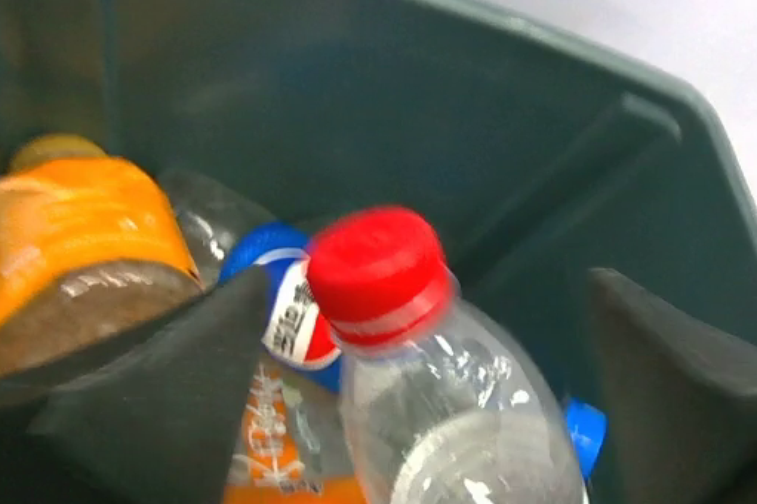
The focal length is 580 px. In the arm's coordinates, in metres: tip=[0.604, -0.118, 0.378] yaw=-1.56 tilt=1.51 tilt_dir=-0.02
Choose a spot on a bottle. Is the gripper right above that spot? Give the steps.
Bottle: at (82, 254)
Where the gripper would land: (302, 401)
Offset right in the picture ≈ -0.084 m
Offset up in the picture ≈ 0.017 m
Picture right, in the arm's axes = (cos(yaw), sin(yaw)) = (cos(-1.56), sin(-1.56)) = (0.011, -1.000)
Picture up, in the arm's axes = (-sin(yaw), cos(yaw)) = (1.000, 0.011)
Move = offset right × picture right + offset up × picture up = -0.084 × (0.011, -1.000) + 0.017 × (1.000, 0.011) = (0.016, 0.084) m
Goal = tip + move = (0.604, -0.118) + (0.016, 0.084) = (0.620, -0.034) m
Distance to move = √(0.016² + 0.084²) = 0.086 m
Lined up (within 0.02 m)? 0.086 ≥ 0.02, so no
